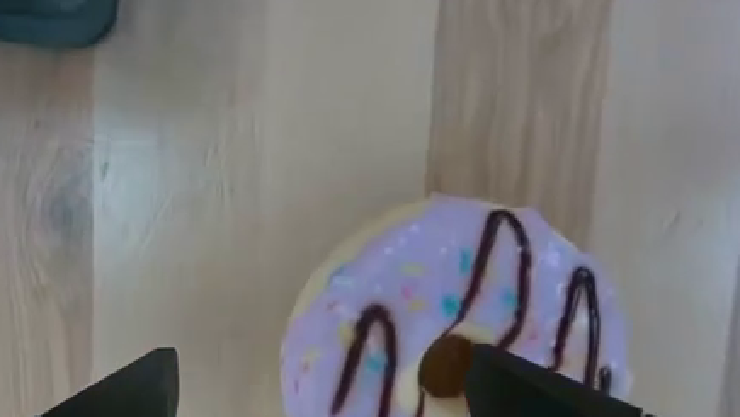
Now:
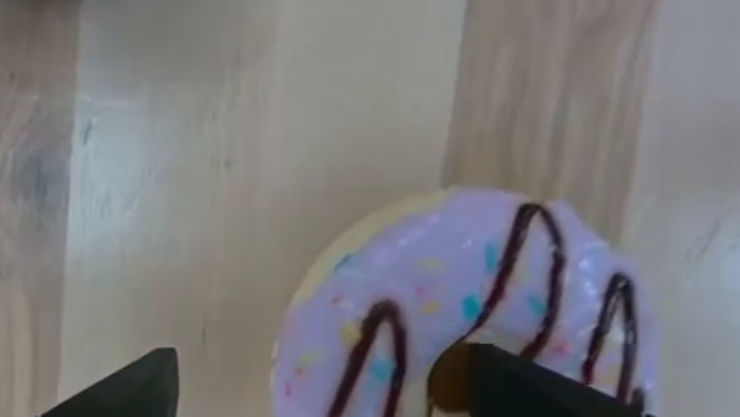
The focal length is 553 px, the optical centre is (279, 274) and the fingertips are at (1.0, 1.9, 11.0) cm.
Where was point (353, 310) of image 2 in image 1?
[347, 314]
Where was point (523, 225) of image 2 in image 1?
[492, 231]
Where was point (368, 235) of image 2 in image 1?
[359, 245]
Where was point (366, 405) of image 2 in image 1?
[364, 396]
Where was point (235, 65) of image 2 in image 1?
[232, 102]
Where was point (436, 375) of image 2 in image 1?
[425, 366]
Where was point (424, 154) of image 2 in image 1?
[406, 166]
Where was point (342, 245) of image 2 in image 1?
[340, 254]
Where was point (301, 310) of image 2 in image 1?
[302, 316]
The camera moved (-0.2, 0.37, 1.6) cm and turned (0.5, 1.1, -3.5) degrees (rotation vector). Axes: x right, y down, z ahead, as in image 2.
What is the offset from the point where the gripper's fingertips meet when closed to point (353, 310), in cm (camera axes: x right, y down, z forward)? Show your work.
Same point in image 1: (347, 314)
Lens distortion: small
Corrected for the turn = (347, 314) rotated by (-0.5, -1.1, 3.5) degrees = (334, 323)
Shift in x = 334 - 353 = -19 px
Pixels from centre = 334 - 279 = 55 px
Depth = (focal length * move right - pixels from centre * move ahead) / shift = (553 * (-0.2) - 55 * 1.6) / (-19) = (-110.6 - 88) / (-19) = -198.6 / (-19) = 10.5 cm
Right of the camera = (x - centre x) * depth / focal length = (353 - 279) * 10.5 / 553 = 1.4 cm
Down from the camera = (y - centre y) * depth / focal length = (310 - 274) * 10.5 / 553 = 0.7 cm
From the fingertips = (right, down, depth) - fingertips = (1.4, 0.7, 10.5) - (1.0, 1.9, 11.0) = (0.4, -1.2, -0.5) cm
Is that point where the fingertips would close? maybe
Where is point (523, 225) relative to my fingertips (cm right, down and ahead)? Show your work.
Same point in image 1: (492, 231)
Lens distortion: small
Corrected for the turn = (492, 231) rotated by (-0.5, -1.1, 3.5) degrees = (482, 249)
Shift in x = 482 - 523 = -41 px
Pixels from centre = 482 - 279 = 203 px
Depth = (focal length * move right - pixels from centre * move ahead) / shift = (553 * (-0.2) - 203 * 1.6) / (-41) = (-110.6 - 324.8) / (-41) = -435.4 / (-41) = 10.6 cm
Right of the camera = (x - centre x) * depth / focal length = (523 - 279) * 10.6 / 553 = 4.7 cm
Down from the camera = (y - centre y) * depth / focal length = (225 - 274) * 10.6 / 553 = -0.9 cm
From the fingertips = (right, down, depth) - fingertips = (4.7, -0.9, 10.6) - (1.0, 1.9, 11.0) = (3.7, -2.8, -0.4) cm
Is that point where the fingertips would close? no
